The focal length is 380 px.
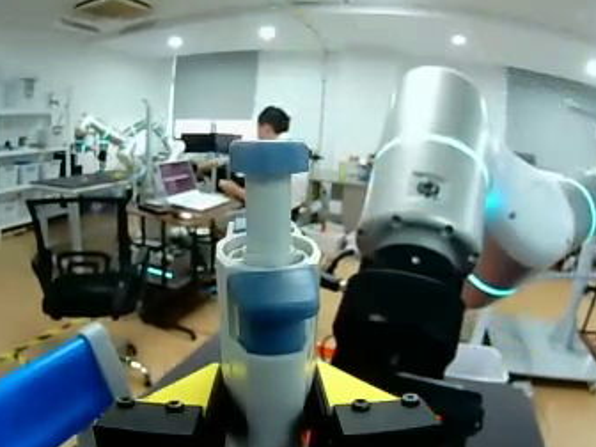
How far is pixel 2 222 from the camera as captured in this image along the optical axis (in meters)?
3.403

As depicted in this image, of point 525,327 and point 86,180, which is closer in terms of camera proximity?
point 525,327

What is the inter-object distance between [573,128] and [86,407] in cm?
590.8

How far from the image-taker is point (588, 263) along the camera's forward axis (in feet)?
6.224

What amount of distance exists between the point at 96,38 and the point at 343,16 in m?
3.324

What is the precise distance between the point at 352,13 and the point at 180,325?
333.0 cm

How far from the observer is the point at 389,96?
4.967 m

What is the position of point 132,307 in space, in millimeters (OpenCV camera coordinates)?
(-711, 367, 1489)

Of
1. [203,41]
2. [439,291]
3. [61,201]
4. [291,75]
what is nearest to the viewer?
[439,291]

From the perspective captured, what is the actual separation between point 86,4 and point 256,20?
1.943 meters

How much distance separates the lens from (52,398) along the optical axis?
0.709 feet

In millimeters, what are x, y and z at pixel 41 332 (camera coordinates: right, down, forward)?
(-1549, 675, 1844)

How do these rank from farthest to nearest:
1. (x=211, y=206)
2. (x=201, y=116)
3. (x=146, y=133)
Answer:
(x=201, y=116)
(x=146, y=133)
(x=211, y=206)

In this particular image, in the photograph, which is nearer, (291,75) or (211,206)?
(211,206)

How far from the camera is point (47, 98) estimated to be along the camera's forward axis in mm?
3909

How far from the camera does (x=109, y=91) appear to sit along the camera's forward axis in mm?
4901

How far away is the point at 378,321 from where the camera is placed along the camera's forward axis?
0.190 meters

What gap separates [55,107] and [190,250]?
321.1cm

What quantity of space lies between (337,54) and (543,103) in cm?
307.6

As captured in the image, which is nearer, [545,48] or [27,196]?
[545,48]

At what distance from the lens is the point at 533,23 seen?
2.832 m

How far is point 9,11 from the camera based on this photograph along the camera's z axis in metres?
2.758

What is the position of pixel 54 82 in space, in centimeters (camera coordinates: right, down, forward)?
(-317.8, -189.3, 396.6)
